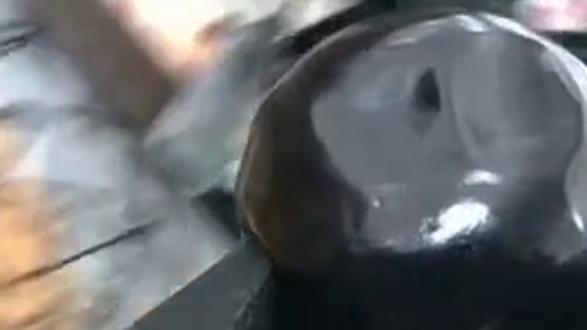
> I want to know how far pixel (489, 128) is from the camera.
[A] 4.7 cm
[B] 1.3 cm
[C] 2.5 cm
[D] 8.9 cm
D
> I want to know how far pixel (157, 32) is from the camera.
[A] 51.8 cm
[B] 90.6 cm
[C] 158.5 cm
A
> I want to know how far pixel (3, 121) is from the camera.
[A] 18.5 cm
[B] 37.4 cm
B
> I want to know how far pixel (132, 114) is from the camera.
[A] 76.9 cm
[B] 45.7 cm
B
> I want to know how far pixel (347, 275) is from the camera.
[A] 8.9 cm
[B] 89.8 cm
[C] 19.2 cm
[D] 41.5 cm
A
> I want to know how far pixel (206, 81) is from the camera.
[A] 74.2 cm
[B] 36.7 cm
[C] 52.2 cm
C
